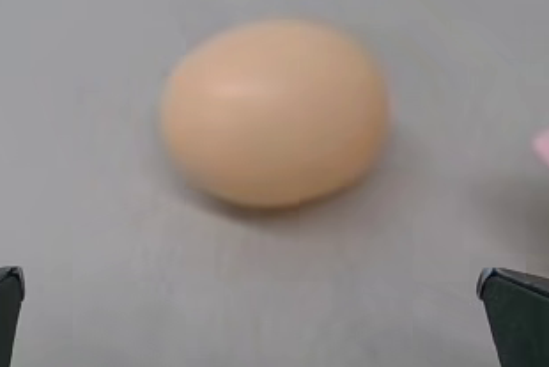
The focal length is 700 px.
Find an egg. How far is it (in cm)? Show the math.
Position in the image: (275, 114)
Edges: (160, 114), (388, 114)
Span in pixels = 388 - 160 = 228 px
Real span ≈ 5.2 cm
Distance from the camera = focal length * real span / span in pixels = 700 * 5.2 / 228 = 16.0 cm
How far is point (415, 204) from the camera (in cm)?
16.1
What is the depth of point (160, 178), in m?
0.170
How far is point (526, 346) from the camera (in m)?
0.094
